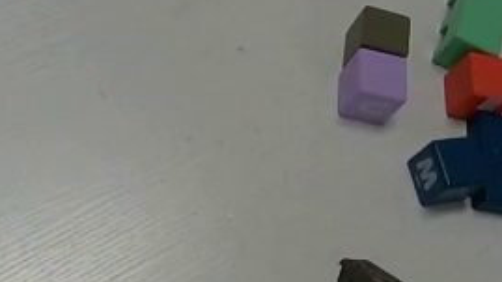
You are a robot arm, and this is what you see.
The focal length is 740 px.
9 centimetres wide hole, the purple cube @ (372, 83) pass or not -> yes
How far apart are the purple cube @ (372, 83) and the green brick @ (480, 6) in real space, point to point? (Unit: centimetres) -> about 10.1 centimetres
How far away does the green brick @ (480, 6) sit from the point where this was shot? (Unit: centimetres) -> about 45.1 centimetres
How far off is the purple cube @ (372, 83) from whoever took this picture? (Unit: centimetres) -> about 41.4 centimetres
